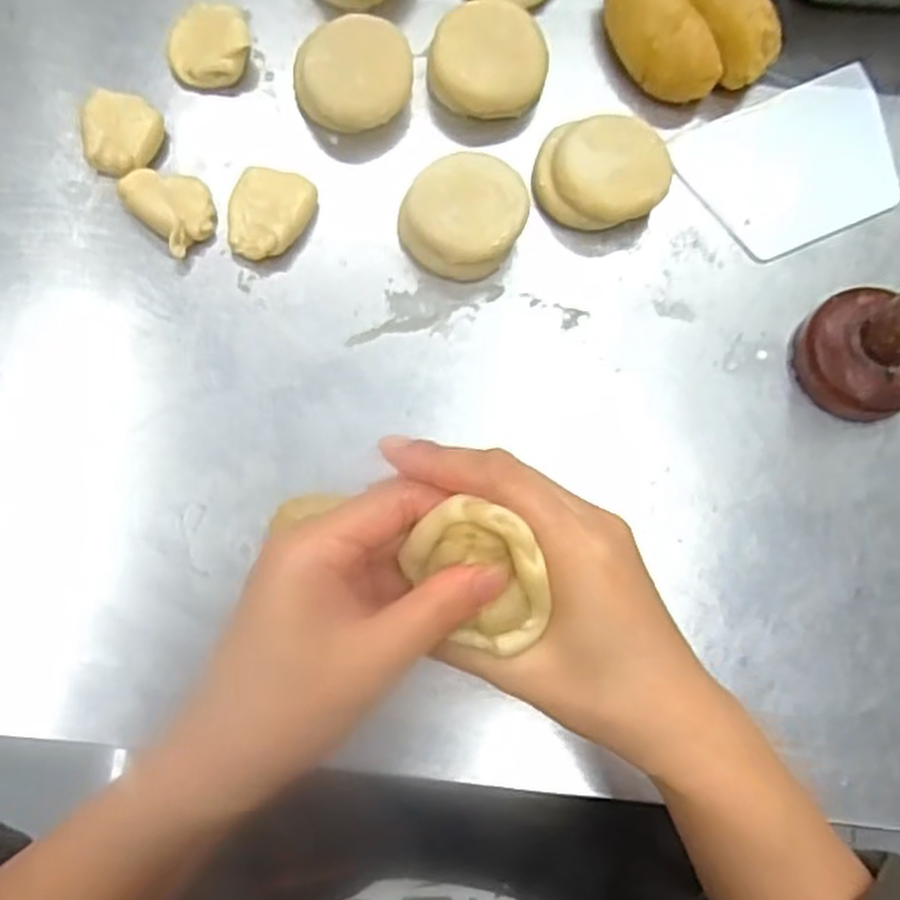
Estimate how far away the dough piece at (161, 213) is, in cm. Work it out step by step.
Endpoints: (137, 169), (209, 241)
Actual span ≈ 5.6 cm
Span in the image = √((209 − 137)² + (241 − 169)²) = 102 px
Focal length ≈ 770 px
Depth = focal length × actual span ÷ span in the image = 770 × 5.6 ÷ 102 = 42.3 cm
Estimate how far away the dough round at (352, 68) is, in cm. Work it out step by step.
Endpoints: (352, 13), (352, 137)
Actual span ≈ 6.9 cm
Span in the image = 137 − 13 = 124 px
Depth = focal length × actual span ÷ span in the image = 770 × 6.9 ÷ 124 = 42.8 cm
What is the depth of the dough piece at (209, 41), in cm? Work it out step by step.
Endpoints: (209, 2), (209, 92)
Actual span ≈ 5.1 cm
Span in the image = 92 − 2 = 90 px
Depth = focal length × actual span ÷ span in the image = 770 × 5.1 ÷ 90 = 43.6 cm
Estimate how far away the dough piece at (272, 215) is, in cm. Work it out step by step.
Endpoints: (260, 166), (260, 264)
Actual span ≈ 5.4 cm
Span in the image = 264 − 166 = 98 px
Depth = focal length × actual span ÷ span in the image = 770 × 5.4 ÷ 98 = 42.4 cm
